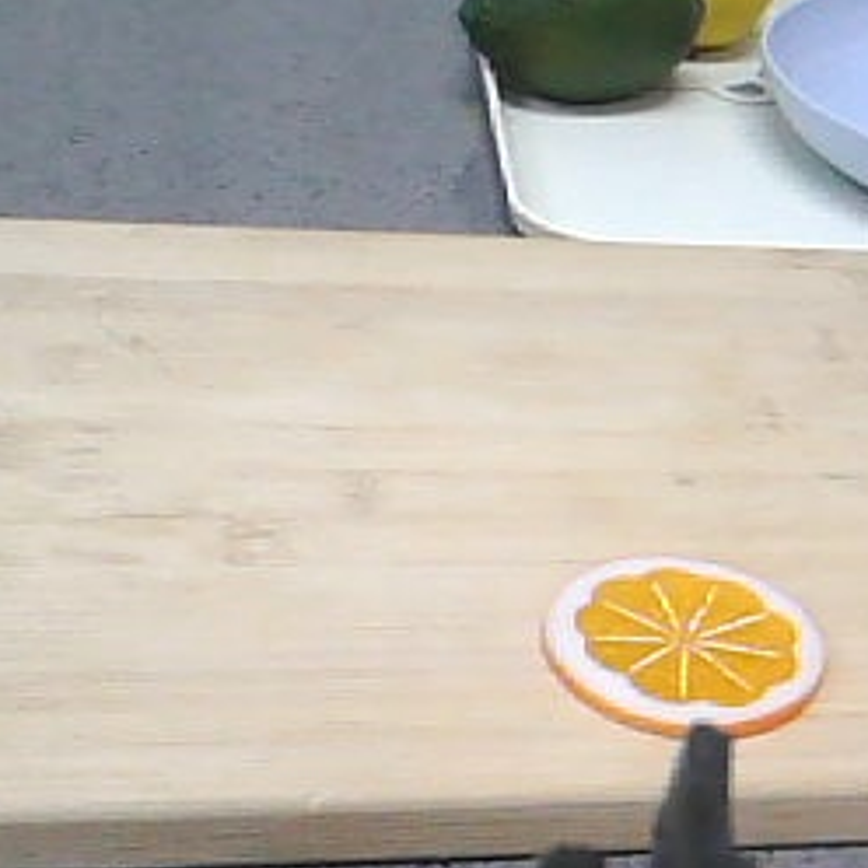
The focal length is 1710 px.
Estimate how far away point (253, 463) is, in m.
0.395
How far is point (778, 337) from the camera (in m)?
0.474
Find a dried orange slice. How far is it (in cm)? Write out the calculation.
Location: (666, 645)
Endpoints: (544, 645), (820, 645)
Span in pixels = 820 - 544 = 276 px
Real span ≈ 5.7 cm
Depth = focal length × real span / span in pixels = 1710 × 5.7 / 276 = 35.3 cm
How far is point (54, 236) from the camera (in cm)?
47.4
